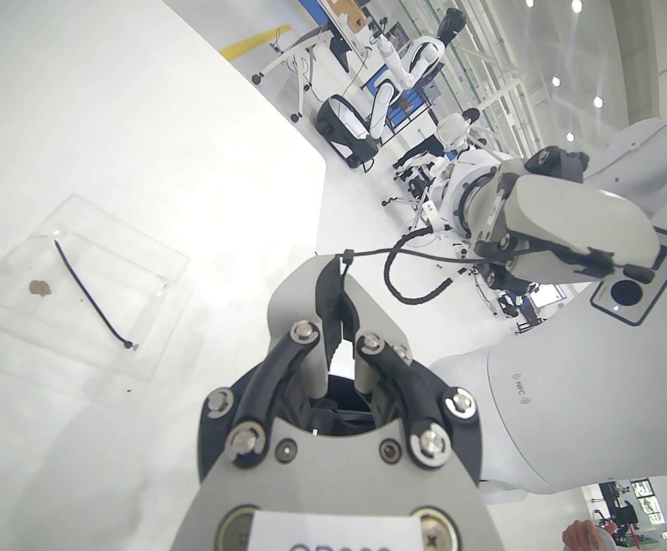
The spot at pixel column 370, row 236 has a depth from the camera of 2.52 m.
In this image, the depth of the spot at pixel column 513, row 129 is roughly 5.01 m.
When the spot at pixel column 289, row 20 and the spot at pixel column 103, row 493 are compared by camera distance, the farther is the spot at pixel column 289, row 20.
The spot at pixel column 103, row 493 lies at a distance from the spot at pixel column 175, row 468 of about 0.04 m.
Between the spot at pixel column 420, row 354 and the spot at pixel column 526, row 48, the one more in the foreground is the spot at pixel column 420, row 354.
